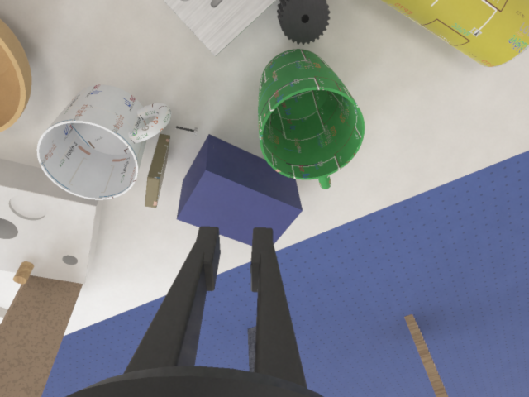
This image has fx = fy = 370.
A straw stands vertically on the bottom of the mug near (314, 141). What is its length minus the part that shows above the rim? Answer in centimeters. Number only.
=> 8.4
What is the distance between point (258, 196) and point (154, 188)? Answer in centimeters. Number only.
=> 8.8
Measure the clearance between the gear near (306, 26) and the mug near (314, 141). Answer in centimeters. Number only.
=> 0.8
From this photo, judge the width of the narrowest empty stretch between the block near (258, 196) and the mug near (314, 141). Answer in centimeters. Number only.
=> 3.2
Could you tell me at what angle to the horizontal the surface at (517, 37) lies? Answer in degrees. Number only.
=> 1
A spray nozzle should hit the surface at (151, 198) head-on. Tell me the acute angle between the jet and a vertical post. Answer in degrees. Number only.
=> 0
